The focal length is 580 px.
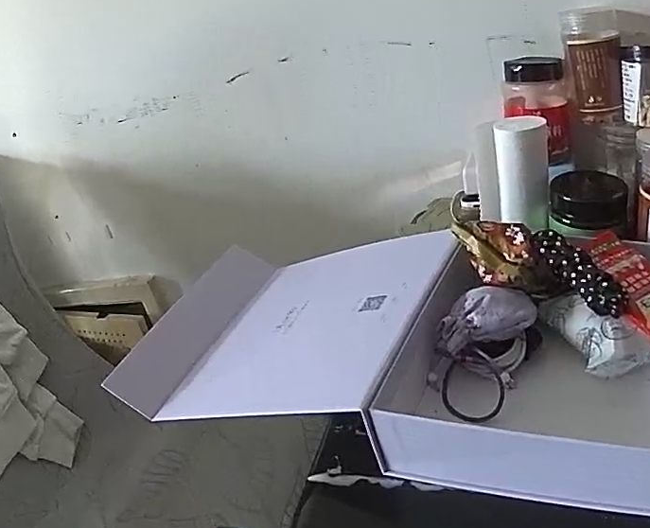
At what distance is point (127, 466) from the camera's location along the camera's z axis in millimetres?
801

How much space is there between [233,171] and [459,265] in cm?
40.0

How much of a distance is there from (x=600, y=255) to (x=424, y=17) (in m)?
0.335

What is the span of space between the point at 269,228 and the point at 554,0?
0.460 meters

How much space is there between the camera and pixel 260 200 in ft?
2.546

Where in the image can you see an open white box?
[558,459]

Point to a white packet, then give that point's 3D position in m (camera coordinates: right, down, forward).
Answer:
(599, 344), at (0.189, 0.053, 0.367)

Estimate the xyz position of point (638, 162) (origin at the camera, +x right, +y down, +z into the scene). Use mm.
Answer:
(272, -101, 463)

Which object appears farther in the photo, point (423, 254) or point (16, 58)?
point (16, 58)

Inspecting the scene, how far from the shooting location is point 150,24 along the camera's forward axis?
0.694m

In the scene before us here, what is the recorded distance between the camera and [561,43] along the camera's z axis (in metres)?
0.550

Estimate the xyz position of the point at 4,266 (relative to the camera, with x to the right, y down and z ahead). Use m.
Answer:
(-0.511, -0.018, 0.819)

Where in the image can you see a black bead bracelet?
(575,270)

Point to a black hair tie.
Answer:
(472, 398)

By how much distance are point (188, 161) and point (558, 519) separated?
65.3cm

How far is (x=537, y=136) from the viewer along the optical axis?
19.21 inches

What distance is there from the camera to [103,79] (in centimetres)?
75.8

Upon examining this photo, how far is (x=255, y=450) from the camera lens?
79.9 cm

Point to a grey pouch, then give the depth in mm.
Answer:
(487, 319), 394 mm

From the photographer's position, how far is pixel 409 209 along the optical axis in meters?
0.712

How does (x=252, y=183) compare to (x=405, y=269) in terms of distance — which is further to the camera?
(x=252, y=183)

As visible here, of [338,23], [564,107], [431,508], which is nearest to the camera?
[431,508]
